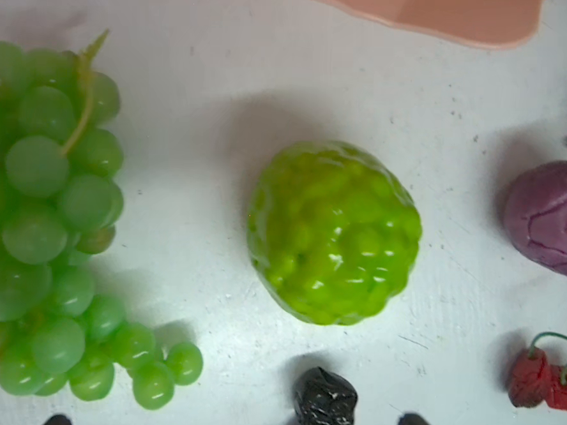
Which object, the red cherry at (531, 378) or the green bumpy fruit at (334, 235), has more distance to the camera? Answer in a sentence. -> Between the green bumpy fruit at (334, 235) and the red cherry at (531, 378), the one that lies farther from the camera is the red cherry.
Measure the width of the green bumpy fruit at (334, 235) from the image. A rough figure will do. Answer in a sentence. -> The breadth of the green bumpy fruit at (334, 235) is about 3 in.
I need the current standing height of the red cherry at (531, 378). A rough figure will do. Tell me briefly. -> The red cherry at (531, 378) rises 1 in from the table.
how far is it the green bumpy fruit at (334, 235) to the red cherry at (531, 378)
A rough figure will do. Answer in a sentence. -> As the crow flies, the green bumpy fruit at (334, 235) to the red cherry at (531, 378) is 7 in.
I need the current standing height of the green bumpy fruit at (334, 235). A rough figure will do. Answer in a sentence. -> The green bumpy fruit at (334, 235) rises 3 in from the table.
